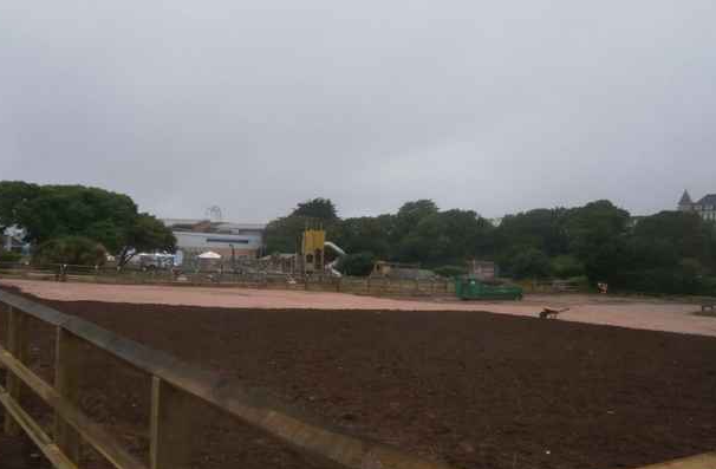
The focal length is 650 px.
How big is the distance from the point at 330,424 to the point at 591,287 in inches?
2443

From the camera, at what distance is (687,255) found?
38046 millimetres

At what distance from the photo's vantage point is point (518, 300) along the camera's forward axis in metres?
43.0

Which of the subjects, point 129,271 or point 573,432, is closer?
point 573,432

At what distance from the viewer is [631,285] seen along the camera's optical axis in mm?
55558

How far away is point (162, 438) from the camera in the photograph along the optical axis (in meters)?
1.88

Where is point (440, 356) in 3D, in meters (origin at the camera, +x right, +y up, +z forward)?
(1.41, -2.09, 11.18)

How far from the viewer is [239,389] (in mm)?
1544

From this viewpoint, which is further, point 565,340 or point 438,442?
point 565,340

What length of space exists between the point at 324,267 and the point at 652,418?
5648 centimetres

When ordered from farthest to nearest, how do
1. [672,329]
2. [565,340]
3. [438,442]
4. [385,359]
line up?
[672,329]
[565,340]
[385,359]
[438,442]

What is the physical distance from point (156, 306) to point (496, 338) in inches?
385

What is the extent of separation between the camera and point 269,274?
156 ft

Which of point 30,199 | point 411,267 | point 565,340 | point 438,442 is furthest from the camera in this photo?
point 411,267

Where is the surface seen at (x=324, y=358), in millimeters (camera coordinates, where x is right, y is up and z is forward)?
(-526, -1945, 10220)

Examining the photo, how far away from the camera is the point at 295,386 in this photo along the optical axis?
748 cm

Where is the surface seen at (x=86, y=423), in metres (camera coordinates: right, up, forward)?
(-1.10, -0.77, 2.66)

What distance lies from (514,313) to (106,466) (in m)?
25.8

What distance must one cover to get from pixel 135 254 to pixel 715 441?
2491 inches

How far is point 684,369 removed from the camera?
11103 millimetres

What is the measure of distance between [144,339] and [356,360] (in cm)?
337

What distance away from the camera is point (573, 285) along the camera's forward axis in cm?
6055

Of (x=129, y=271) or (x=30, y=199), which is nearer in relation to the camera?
(x=129, y=271)
